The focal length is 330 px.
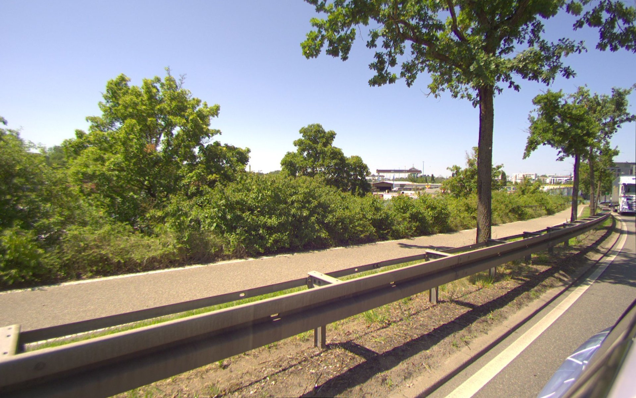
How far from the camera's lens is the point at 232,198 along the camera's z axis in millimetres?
6627

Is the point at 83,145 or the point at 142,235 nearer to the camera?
the point at 142,235

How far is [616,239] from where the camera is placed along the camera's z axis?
37.7ft

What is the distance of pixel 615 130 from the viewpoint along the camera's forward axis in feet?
74.2

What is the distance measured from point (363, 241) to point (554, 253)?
456 cm

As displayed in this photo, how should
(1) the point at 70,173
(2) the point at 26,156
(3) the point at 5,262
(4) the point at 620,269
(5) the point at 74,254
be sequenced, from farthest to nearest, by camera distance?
1. (4) the point at 620,269
2. (1) the point at 70,173
3. (2) the point at 26,156
4. (5) the point at 74,254
5. (3) the point at 5,262

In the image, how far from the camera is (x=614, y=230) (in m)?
14.0

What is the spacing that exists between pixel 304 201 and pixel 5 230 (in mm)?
5691

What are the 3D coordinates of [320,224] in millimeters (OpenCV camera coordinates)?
(164, 670, 7935)

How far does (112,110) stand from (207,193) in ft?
10.0

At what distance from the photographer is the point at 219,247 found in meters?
6.25

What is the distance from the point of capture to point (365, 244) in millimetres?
8239

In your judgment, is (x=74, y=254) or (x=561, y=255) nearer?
(x=74, y=254)

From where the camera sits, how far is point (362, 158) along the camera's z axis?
1819 cm

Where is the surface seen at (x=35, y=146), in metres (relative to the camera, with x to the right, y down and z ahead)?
(-5.27, -0.88, 6.24)

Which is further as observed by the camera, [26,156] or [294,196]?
[294,196]

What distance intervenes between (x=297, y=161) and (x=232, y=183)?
8.71 m

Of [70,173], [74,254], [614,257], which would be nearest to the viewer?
[74,254]

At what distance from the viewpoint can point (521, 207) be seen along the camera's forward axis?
19541mm

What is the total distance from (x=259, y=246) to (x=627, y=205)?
138 feet

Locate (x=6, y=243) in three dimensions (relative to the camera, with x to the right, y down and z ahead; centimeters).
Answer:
(-392, 59, 420)

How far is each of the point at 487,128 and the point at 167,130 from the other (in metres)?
7.48

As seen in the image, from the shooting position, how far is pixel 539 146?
48.4 ft
